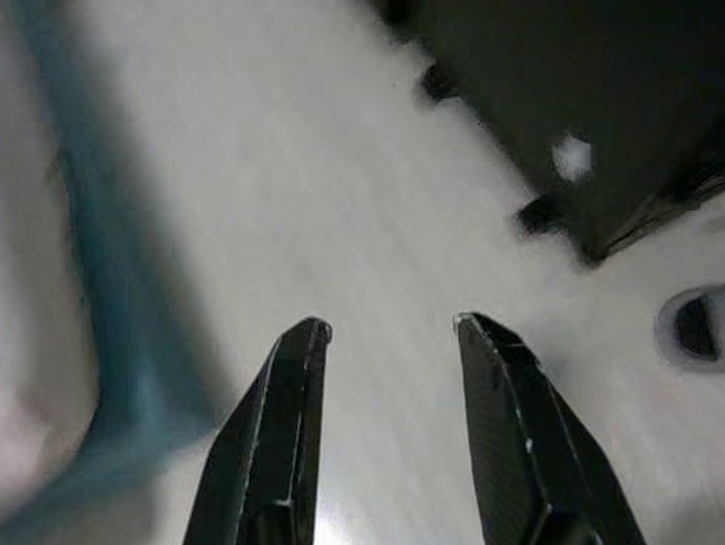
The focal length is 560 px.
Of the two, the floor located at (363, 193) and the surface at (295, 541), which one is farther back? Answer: The floor located at (363, 193).
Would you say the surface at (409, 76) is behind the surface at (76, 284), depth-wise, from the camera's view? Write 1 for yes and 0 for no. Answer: 1
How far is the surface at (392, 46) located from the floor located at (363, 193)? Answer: 12.1 in.
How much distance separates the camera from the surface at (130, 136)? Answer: 36.9 in.
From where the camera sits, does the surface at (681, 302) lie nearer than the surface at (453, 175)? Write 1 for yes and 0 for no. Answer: 1
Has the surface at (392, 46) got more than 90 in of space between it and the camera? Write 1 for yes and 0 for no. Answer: 0
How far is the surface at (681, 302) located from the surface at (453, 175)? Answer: 14.2 in.
